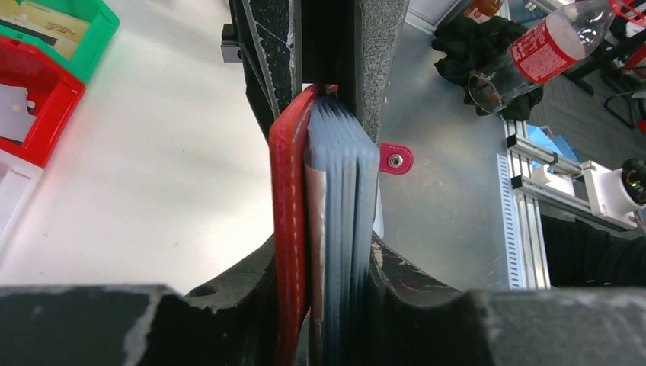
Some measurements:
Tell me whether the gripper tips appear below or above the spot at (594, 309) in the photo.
Above
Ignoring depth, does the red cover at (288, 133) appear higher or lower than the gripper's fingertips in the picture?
Higher
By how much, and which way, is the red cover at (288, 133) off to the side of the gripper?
Left 0.7 centimetres
